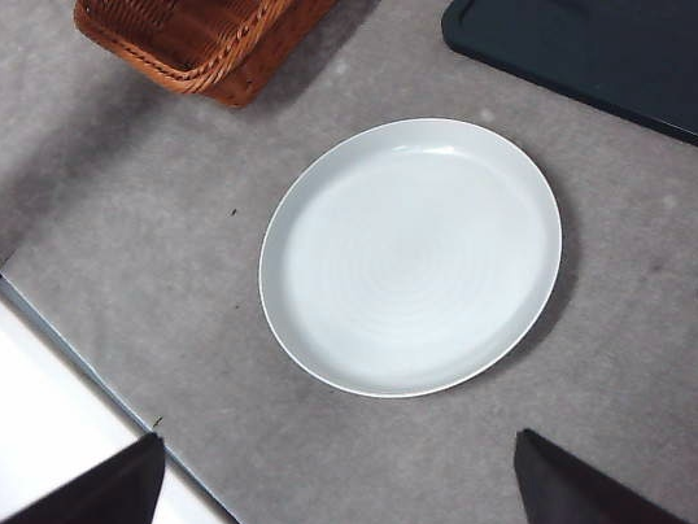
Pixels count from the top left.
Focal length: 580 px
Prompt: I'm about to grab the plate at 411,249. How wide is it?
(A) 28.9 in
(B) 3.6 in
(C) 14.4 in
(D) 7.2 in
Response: (D)

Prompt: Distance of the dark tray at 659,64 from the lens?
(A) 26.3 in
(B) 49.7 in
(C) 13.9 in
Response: (C)

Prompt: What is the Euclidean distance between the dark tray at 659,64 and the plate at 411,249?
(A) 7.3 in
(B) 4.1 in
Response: (A)

